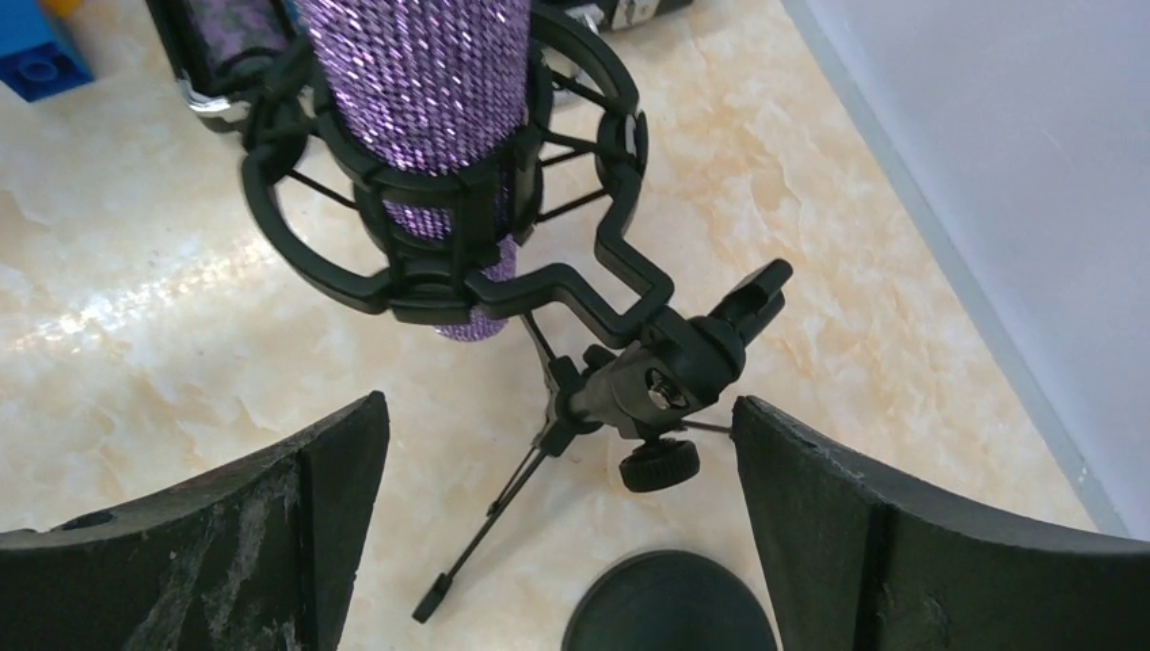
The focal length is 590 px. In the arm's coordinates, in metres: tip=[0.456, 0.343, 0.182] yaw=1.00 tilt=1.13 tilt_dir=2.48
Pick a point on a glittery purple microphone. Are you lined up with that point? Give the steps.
Glittery purple microphone: at (421, 57)
Spot straight below the gripper: (502, 446)
Gap right in the picture ≈ -0.036 m
Gap up in the picture ≈ 0.054 m
Picture right, in the arm's axes = (cos(yaw), sin(yaw)) = (cos(1.00), sin(1.00)) = (0.540, 0.841)
Picture up, in the arm's axes = (-sin(yaw), cos(yaw)) = (-0.841, 0.540)
Move = gap right * picture right + gap up * picture up = -0.036 * (0.540, 0.841) + 0.054 * (-0.841, 0.540) = (-0.065, -0.001) m
New position = tip + move = (0.456, 0.343) + (-0.065, -0.001) = (0.391, 0.342) m
Distance to move = sqrt((-0.065)^2 + (-0.001)^2) = 0.065 m
Lined up (within 0.02 m)? 0.065 >= 0.02, so no
